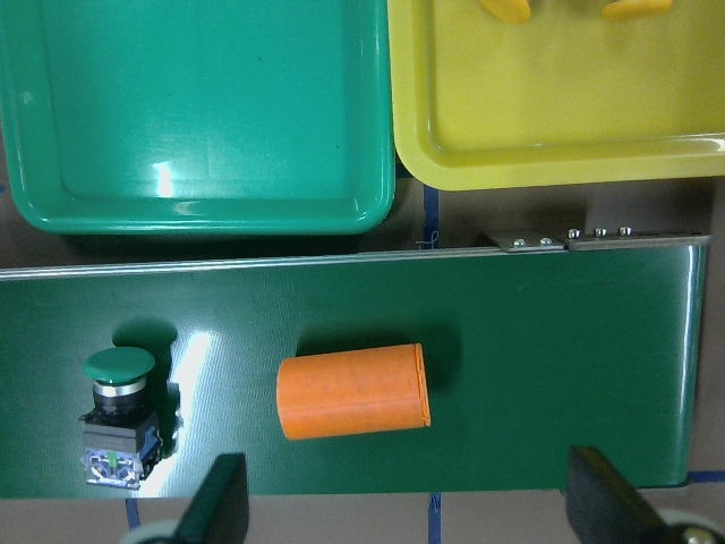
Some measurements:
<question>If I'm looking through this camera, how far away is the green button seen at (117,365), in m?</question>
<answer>0.305 m.</answer>
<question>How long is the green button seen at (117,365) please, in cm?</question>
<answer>3.9 cm.</answer>
